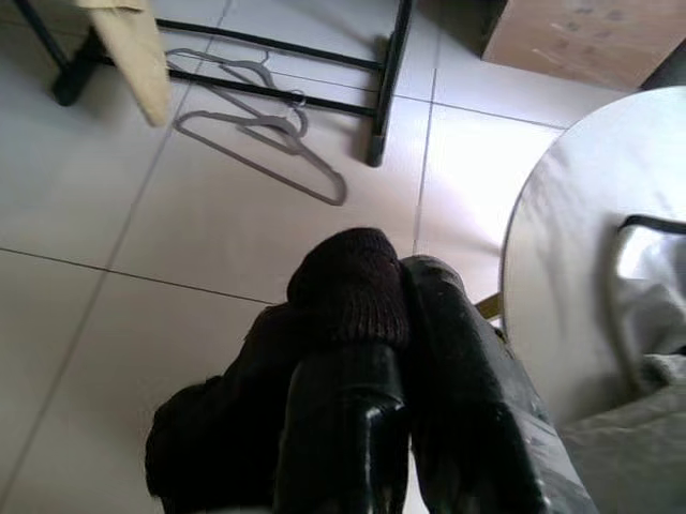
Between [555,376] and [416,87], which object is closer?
[555,376]

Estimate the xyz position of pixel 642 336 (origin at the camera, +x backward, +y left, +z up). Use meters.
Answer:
(-0.351, -0.243, -0.069)

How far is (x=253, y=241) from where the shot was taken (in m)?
0.812

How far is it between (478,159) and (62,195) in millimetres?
830

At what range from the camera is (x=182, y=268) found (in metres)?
0.788

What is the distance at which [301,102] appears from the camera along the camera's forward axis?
91.4cm

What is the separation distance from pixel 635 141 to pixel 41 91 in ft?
3.452

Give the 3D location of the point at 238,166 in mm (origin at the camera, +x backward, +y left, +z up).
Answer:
(-861, 212, 172)

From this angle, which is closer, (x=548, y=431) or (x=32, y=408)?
(x=548, y=431)

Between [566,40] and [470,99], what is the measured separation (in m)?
0.230

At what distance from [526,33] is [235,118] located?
0.647 meters

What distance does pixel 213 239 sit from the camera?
809 millimetres

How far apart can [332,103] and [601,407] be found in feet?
2.482

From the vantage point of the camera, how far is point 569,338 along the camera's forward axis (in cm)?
35.5

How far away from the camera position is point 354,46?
38.24 inches

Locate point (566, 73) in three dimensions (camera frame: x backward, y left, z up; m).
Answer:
(-0.983, -0.509, 0.411)

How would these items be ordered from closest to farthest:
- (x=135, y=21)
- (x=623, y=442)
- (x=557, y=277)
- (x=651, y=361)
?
(x=623, y=442) < (x=651, y=361) < (x=557, y=277) < (x=135, y=21)

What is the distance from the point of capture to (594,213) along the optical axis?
1.300ft

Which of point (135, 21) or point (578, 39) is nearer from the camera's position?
point (135, 21)

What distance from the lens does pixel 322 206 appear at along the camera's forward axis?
84.5 cm

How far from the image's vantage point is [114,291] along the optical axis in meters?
0.765

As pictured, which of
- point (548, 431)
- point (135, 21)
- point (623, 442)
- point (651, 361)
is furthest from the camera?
point (135, 21)

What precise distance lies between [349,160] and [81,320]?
576 millimetres
